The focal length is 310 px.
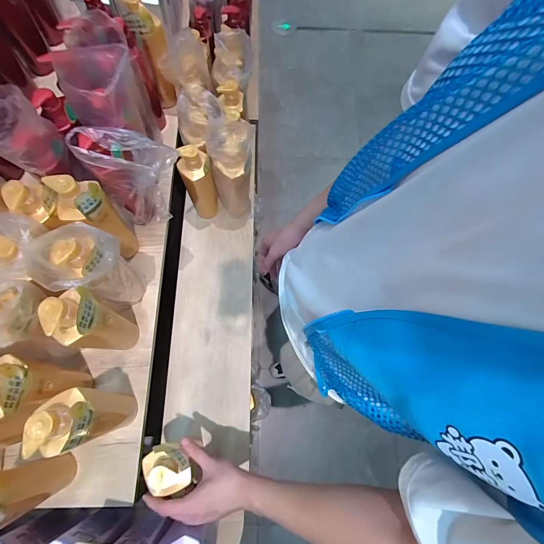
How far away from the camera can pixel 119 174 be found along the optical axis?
53.7cm

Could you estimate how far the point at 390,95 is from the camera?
6.584ft

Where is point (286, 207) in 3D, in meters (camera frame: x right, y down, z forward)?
(0.077, -0.347, 1.683)

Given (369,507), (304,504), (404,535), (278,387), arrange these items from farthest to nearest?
(278,387) > (304,504) > (369,507) > (404,535)

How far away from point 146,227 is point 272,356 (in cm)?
93.0

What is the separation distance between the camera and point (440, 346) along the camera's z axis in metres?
0.217

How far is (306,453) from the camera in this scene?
1.327m

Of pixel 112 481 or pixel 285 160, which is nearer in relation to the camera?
pixel 112 481

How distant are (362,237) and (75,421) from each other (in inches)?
16.41

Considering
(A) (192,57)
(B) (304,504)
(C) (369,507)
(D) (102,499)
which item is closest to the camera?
(C) (369,507)

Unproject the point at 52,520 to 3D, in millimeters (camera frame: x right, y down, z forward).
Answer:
(-396, 447, 554)

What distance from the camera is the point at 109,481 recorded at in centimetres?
56.9

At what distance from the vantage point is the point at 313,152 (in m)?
1.858

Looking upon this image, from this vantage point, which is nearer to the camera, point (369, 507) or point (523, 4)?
point (523, 4)

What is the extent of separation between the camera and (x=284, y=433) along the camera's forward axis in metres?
1.354

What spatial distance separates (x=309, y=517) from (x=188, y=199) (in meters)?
0.772

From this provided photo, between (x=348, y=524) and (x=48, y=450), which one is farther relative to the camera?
(x=48, y=450)

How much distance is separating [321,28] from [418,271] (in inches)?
103.09

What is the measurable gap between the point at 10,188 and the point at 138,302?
296mm

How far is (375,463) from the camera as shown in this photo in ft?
4.270

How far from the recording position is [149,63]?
2.303 feet

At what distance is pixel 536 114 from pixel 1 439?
0.722m

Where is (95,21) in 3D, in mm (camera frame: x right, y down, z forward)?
(-324, -459, 578)
